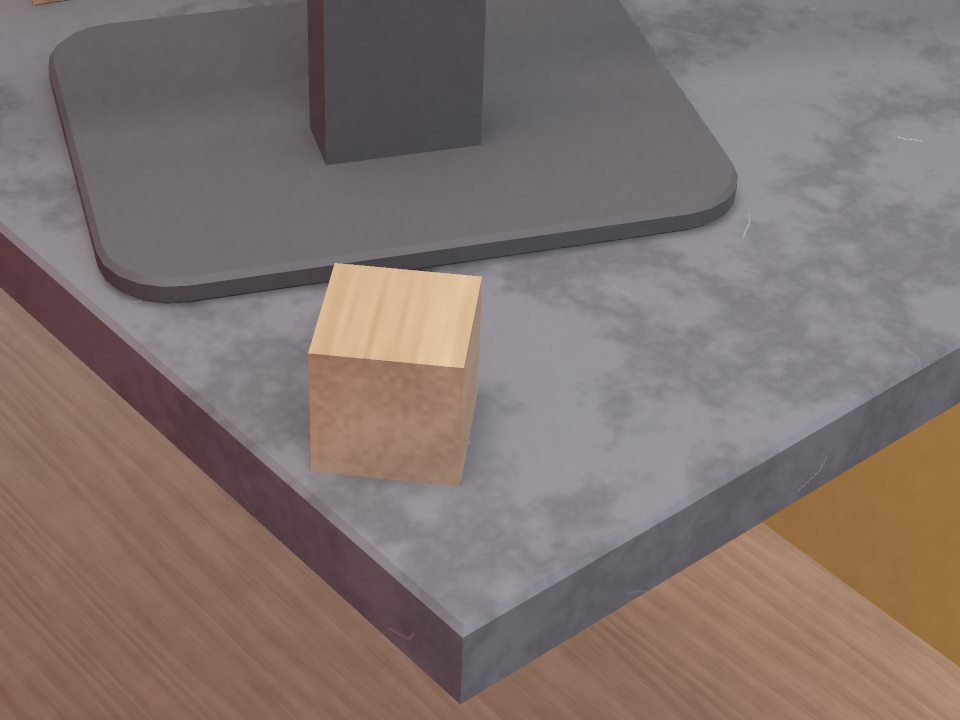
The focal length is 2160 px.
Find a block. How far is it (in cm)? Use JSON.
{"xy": [394, 374], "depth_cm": 60.0}
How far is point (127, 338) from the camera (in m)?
0.675
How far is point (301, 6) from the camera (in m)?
0.821
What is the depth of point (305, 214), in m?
0.712
